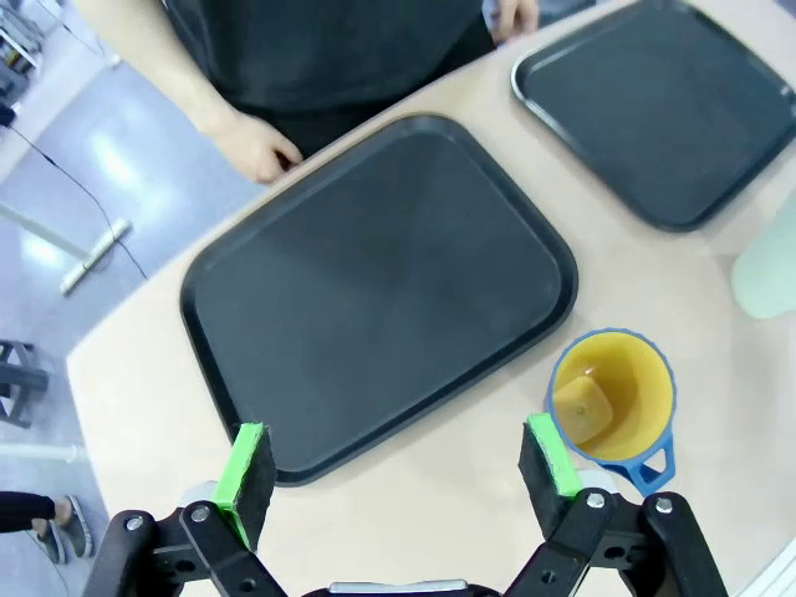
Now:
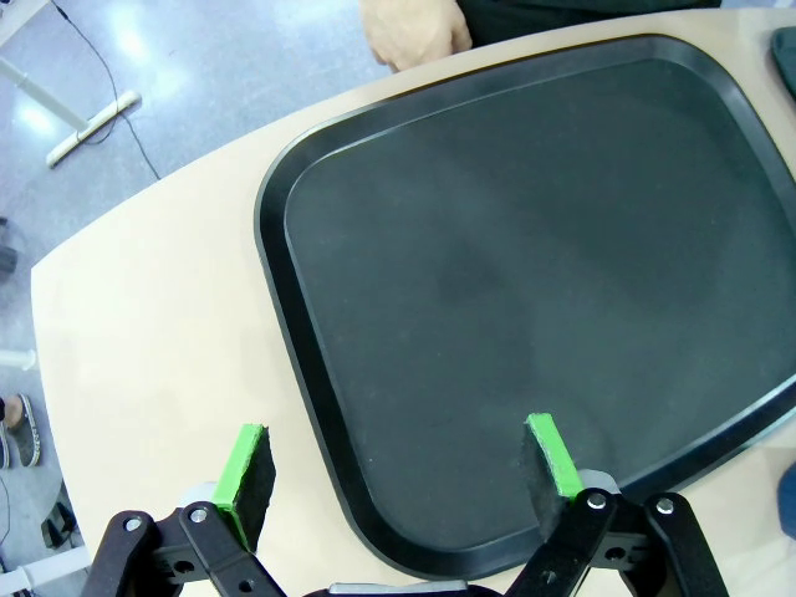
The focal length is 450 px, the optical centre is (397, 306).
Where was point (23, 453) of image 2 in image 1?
[75, 546]
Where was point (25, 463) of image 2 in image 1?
[79, 554]
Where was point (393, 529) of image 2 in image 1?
hidden
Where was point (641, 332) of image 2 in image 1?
[389, 320]
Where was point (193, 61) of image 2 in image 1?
[169, 185]
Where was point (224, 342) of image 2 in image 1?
[176, 375]
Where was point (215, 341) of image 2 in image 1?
[171, 375]
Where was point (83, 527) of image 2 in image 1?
[110, 507]
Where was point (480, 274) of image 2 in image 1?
[292, 309]
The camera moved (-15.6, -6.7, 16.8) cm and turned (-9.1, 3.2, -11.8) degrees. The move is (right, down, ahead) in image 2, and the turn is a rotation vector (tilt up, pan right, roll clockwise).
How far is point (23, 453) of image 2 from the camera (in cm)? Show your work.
Match in image 1: (75, 546)
Lens distortion: too large to triangulate
Estimated depth ~ 114.3 cm
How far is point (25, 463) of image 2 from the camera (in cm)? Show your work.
Match in image 1: (79, 554)
Lens distortion: too large to triangulate
Estimated depth ~ 113.5 cm
